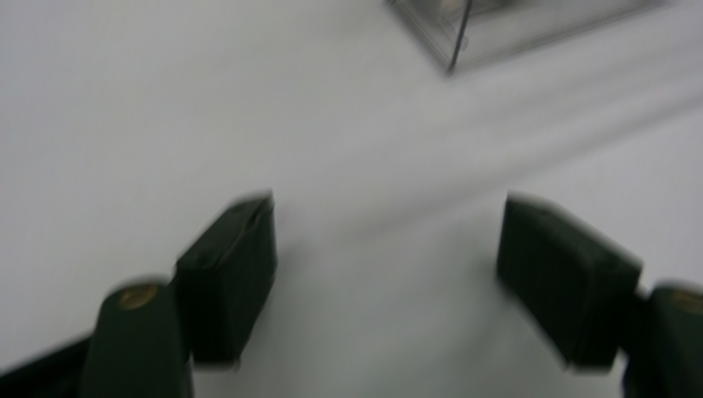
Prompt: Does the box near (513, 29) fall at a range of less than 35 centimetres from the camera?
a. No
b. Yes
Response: b

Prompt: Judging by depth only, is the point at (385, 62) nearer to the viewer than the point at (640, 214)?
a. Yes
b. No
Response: b

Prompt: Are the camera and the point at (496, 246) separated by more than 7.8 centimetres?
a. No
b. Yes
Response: b

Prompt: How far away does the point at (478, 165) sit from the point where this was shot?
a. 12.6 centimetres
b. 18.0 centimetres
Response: a

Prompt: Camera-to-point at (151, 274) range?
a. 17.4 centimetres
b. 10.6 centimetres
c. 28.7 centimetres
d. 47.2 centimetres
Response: b

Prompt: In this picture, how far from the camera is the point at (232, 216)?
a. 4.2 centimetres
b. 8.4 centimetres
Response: b

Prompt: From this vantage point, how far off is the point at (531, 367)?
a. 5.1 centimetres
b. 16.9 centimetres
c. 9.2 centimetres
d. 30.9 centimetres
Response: c

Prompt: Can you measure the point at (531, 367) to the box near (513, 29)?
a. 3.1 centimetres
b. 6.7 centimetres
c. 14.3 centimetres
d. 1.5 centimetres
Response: c

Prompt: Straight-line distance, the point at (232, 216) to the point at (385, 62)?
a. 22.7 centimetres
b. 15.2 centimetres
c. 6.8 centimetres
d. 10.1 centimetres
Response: d

